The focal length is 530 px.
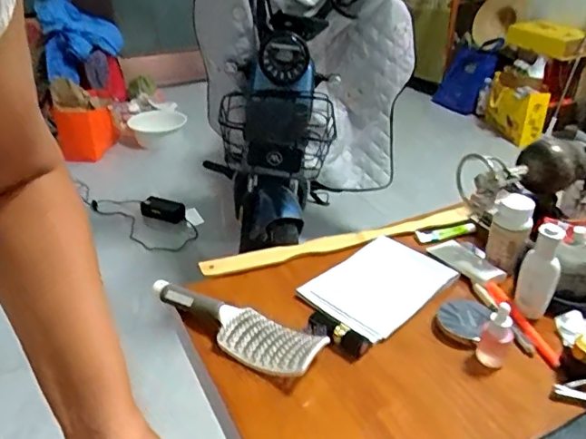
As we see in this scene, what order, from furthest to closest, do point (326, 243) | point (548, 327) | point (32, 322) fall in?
point (326, 243) > point (548, 327) > point (32, 322)

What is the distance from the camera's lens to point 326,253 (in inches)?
30.93

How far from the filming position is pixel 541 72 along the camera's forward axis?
243.6 cm

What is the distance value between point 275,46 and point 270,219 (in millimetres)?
489

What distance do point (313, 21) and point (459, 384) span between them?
3.819ft

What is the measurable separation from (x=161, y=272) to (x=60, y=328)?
1.63 meters

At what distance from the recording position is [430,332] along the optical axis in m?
0.66

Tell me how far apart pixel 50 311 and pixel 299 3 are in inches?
56.04

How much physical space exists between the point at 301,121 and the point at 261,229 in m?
0.33

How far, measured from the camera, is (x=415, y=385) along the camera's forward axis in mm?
583

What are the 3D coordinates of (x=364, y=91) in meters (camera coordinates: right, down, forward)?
(0.236, -0.425, 1.743)

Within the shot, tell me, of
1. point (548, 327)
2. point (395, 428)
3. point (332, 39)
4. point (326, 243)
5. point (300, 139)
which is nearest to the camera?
point (395, 428)

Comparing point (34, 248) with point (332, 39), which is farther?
point (332, 39)

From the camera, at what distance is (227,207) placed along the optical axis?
2320mm

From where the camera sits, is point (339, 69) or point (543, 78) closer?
point (339, 69)

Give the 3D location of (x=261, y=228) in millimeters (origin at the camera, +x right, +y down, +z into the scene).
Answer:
(-92, 25, 1544)

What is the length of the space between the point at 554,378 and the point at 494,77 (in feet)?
7.89

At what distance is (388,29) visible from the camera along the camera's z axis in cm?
157.2

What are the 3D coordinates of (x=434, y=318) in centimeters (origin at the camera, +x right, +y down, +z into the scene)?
(17.9, 12.6, 66.9)

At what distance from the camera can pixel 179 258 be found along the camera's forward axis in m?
2.02

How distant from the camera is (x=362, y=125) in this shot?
5.923 feet

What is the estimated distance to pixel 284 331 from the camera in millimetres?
626
